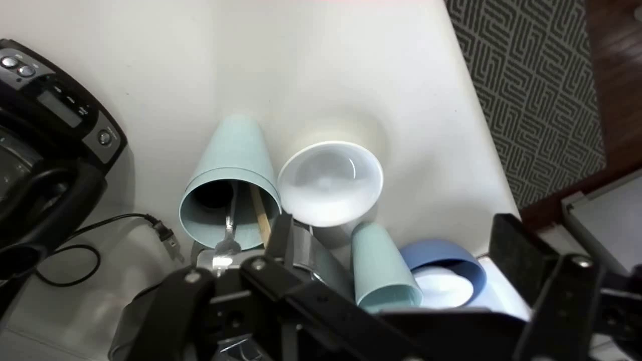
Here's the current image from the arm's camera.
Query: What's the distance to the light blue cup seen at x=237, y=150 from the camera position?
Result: 34.1 centimeters or so.
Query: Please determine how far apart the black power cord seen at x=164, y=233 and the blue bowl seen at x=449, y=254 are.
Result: About 40.8 centimeters.
